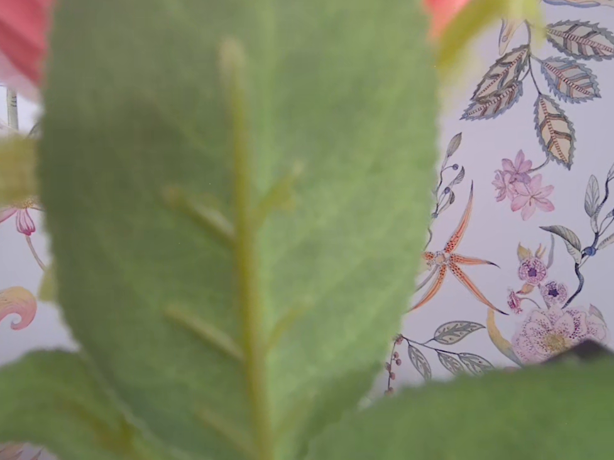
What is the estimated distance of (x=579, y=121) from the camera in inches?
24.20

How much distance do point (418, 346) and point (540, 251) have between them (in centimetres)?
26.2

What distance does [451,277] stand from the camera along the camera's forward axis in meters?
0.75

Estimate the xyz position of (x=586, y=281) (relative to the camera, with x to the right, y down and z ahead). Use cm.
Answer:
(38.1, 7.0, 62.1)

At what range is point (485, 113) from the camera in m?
0.69

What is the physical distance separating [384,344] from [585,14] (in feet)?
2.27

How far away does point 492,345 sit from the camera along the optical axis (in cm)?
71.2

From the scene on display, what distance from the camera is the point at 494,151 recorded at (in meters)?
0.69

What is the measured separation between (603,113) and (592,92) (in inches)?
1.16

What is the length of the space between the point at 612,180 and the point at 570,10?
0.715ft

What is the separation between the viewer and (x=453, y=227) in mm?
738

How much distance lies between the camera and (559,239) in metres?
0.64

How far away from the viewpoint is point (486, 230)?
0.70 meters

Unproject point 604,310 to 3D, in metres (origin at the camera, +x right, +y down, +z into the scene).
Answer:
(0.399, 0.106, 0.609)

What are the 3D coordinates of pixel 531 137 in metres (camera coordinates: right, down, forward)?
(0.319, -0.122, 0.652)

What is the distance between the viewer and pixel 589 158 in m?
0.61
